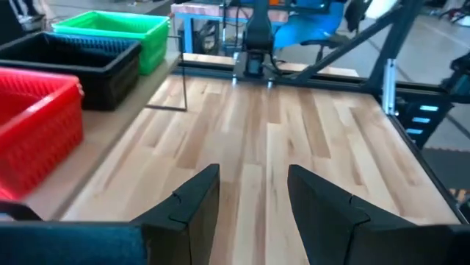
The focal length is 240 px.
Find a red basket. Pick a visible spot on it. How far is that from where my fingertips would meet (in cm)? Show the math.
Where the fingertips would meet: at (258, 176), depth ≈ 11.0 cm
Red basket: at (41, 128), depth ≈ 19.3 cm
Forward = object depth - fingertip depth = 19.3 - 11.0 = 8.3 cm
Right of the fingertips ≈ -17.0 cm
Down from the fingertips ≈ -2.4 cm
Distance = √(forward² + right² + down²) = √(8.3² + (-17.0)² + (-2.4)²) = 19.1 cm
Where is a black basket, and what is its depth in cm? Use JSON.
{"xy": [95, 58], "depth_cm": 37.8}
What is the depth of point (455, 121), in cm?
244.8
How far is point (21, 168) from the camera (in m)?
0.183
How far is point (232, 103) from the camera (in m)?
0.638
